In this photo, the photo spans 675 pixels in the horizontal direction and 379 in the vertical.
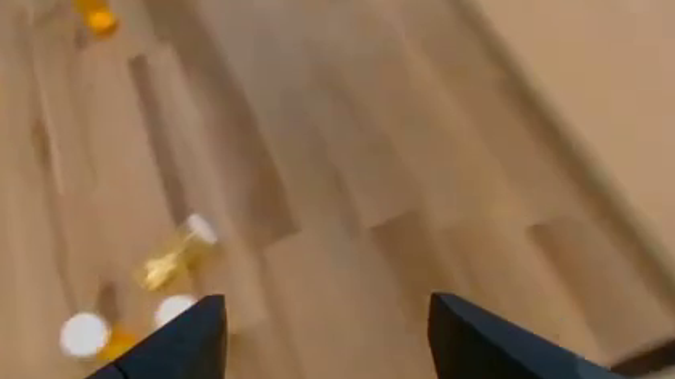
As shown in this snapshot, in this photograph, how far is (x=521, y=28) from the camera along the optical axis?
420 mm

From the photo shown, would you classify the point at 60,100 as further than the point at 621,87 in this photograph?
Yes

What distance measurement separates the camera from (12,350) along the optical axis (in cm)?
35.5

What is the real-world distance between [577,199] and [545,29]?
140 millimetres

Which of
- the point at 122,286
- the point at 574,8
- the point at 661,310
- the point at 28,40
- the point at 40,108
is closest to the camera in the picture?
the point at 661,310

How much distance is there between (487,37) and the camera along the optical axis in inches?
16.51

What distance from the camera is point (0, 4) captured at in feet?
1.745

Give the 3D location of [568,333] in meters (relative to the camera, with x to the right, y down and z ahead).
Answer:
(0.139, 0.088, 0.325)

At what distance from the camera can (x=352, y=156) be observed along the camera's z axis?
0.391 meters

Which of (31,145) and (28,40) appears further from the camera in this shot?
(28,40)

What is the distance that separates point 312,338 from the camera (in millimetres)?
337

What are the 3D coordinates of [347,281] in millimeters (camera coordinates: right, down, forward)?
(6, 63, 351)

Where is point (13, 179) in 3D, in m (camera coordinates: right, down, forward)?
(-0.281, -0.010, 0.426)

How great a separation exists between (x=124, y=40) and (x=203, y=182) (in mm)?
185

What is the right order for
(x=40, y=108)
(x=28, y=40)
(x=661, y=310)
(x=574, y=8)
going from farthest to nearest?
(x=28, y=40) → (x=40, y=108) → (x=574, y=8) → (x=661, y=310)

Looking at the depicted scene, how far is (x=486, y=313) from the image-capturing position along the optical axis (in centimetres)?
9.6

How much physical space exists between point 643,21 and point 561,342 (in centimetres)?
24.8

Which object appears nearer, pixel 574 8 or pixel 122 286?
pixel 122 286

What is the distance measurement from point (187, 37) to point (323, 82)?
14.4 centimetres

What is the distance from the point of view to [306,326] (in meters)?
0.341

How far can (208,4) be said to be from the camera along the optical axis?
48.6cm

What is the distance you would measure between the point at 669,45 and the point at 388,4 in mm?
206

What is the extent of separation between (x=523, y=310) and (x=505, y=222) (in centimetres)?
5.9
